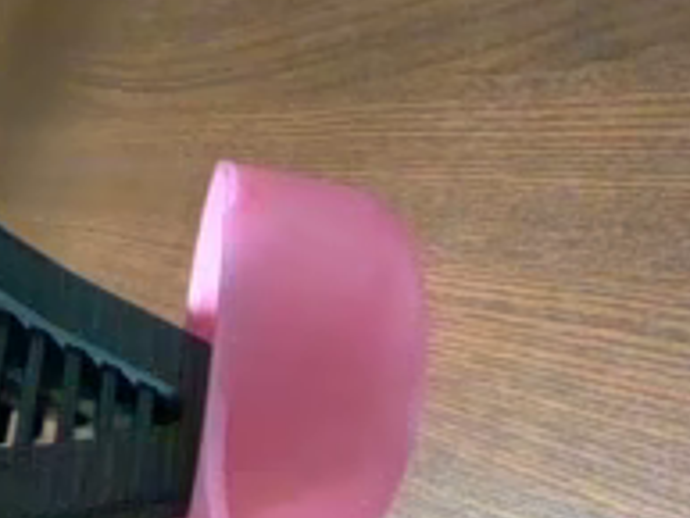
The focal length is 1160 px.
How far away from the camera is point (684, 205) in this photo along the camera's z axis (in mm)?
264

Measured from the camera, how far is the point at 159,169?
492mm

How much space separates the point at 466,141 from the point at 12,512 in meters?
0.221

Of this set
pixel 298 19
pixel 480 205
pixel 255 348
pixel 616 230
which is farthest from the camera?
pixel 298 19

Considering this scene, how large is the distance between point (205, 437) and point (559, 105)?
0.624 feet

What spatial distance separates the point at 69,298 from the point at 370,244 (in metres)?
0.038

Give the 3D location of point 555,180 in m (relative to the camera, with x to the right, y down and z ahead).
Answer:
(0.049, -0.019, 0.296)

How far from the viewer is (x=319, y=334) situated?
139 mm

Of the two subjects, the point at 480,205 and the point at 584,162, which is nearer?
the point at 584,162

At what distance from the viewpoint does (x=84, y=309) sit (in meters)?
0.143

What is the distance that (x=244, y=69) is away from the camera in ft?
1.451

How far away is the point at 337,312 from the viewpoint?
140mm

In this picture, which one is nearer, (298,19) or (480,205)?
(480,205)

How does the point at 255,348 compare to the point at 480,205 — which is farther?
the point at 480,205

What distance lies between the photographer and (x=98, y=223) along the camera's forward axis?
540mm

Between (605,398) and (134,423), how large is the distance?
153mm

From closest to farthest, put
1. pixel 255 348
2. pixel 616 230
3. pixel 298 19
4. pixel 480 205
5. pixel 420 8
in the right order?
pixel 255 348 < pixel 616 230 < pixel 480 205 < pixel 420 8 < pixel 298 19

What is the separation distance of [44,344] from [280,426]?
0.031m

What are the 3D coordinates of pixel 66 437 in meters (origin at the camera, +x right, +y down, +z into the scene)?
(-0.034, 0.022, 0.140)

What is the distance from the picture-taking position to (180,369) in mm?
143

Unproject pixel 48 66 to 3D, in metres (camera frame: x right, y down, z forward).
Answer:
(-0.172, -0.112, 0.653)

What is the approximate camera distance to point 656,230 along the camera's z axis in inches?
10.57

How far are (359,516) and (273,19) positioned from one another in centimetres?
31.5
